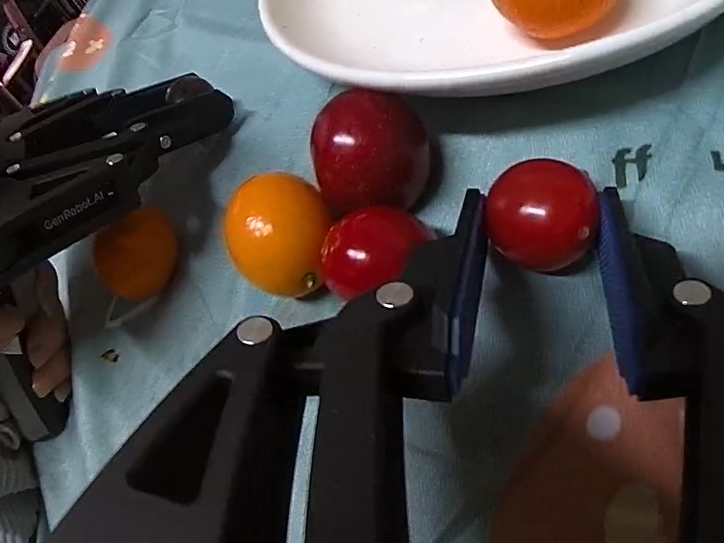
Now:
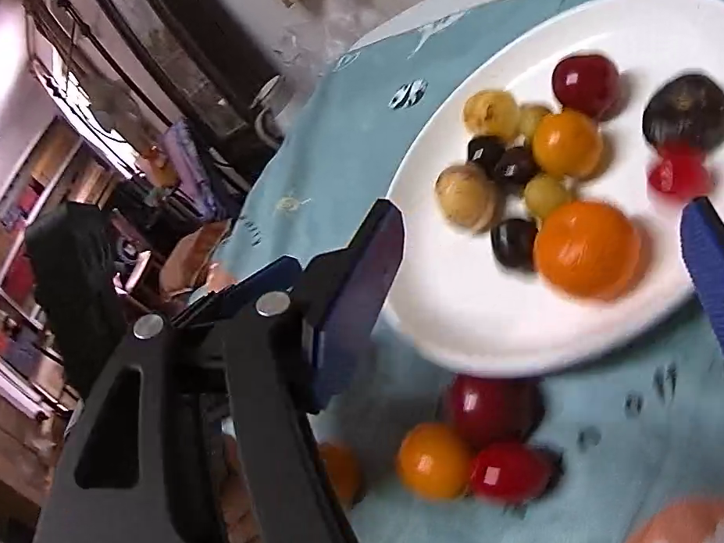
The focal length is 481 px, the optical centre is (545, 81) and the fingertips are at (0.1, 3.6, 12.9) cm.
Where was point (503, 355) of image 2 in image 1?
[406, 70]
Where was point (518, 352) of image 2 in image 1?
[429, 69]
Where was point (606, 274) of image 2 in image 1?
[574, 0]
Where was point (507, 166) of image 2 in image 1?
out of view
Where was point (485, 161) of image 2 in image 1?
out of view
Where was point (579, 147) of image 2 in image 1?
out of view
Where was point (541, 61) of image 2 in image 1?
out of view
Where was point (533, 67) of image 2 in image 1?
out of view
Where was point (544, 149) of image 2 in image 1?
out of view
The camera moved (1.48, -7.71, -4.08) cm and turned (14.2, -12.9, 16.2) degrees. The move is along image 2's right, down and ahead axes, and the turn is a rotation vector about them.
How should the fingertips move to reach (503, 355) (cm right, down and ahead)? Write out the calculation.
Same point in image 1: (406, 70)
Lens distortion: too large to triangulate
Depth by eye ~ 18.2 cm
Right of the camera ~ -1.8 cm
Down from the camera ~ 11.7 cm
Offset = (right, down, depth) - fingertips = (-1.8, 11.7, 18.2) - (0.1, 3.6, 12.9) = (-1.9, 8.1, 5.3) cm
Is that point where the fingertips would close? no
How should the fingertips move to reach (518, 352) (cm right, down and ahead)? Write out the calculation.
Same point in image 1: (429, 69)
Lens distortion: too large to triangulate
Depth by eye ~ 18.4 cm
Right of the camera ~ -1.1 cm
Down from the camera ~ 11.7 cm
Offset = (right, down, depth) - fingertips = (-1.1, 11.7, 18.4) - (0.1, 3.6, 12.9) = (-1.2, 8.1, 5.5) cm
Is that point where the fingertips would close? no
